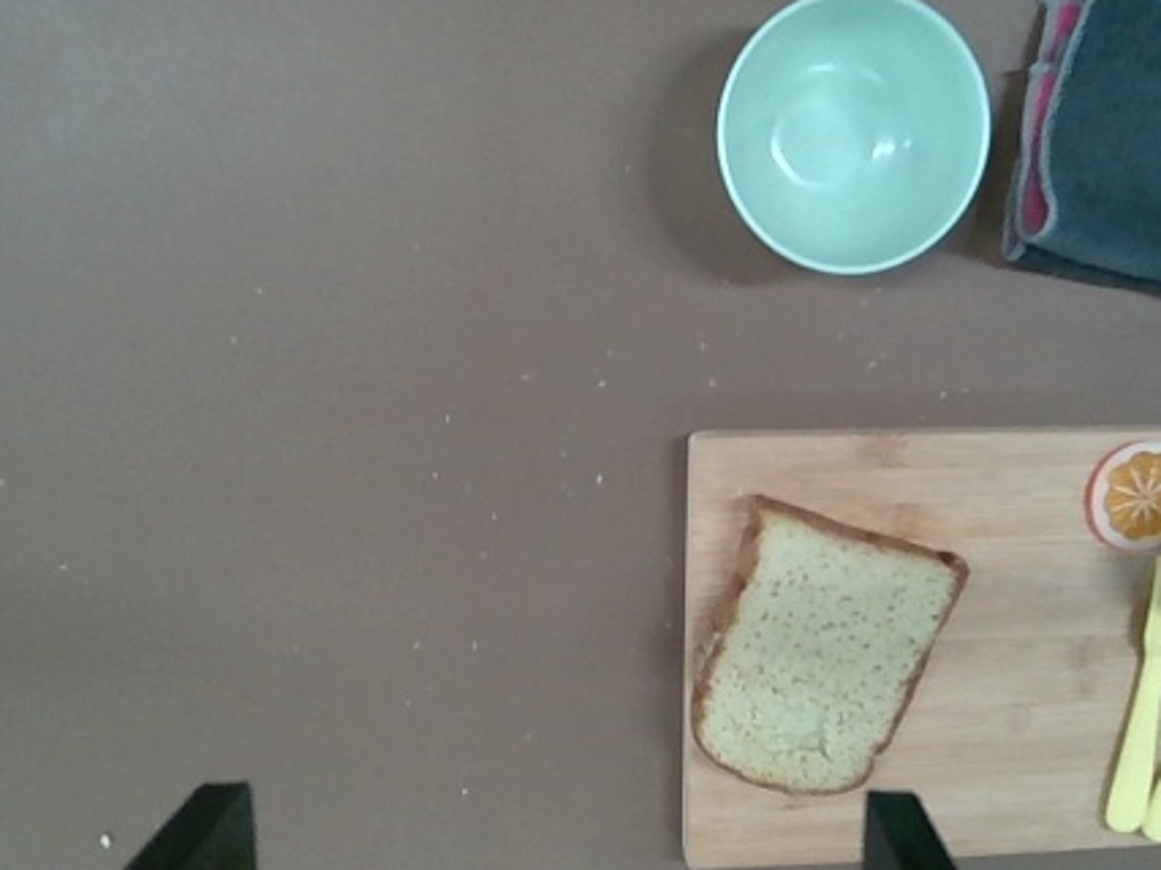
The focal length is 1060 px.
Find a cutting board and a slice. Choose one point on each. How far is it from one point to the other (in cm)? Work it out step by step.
Cutting board: pixel (1007, 735), depth ≈ 56.3 cm
Slice: pixel (833, 613), depth ≈ 52.0 cm
Difference across the image ≈ 12.6 cm
Depth difference = 56.3 - 52.0 = 4.3 cm
Distance = √(difference across the image² + depth difference²) = √(12.6² + 4.3²) = 13.3 cm
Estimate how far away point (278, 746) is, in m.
0.544
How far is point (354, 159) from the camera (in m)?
0.489
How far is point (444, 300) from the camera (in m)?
0.505
